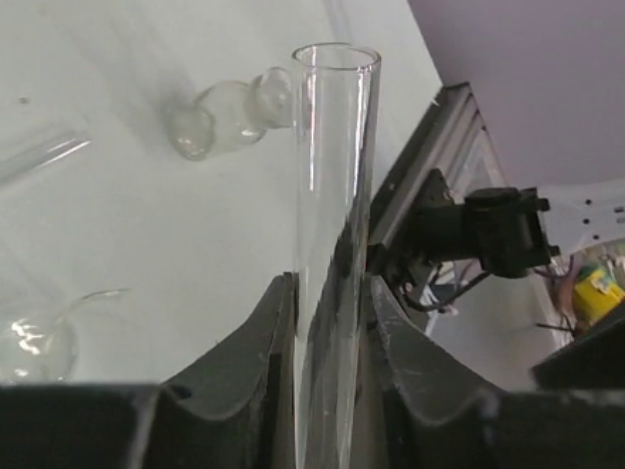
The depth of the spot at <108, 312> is 334 mm.
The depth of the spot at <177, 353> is 369 mm.
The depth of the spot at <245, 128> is 360 mm.
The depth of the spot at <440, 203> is 680 mm.
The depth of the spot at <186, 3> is 411 mm.
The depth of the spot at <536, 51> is 749 mm.
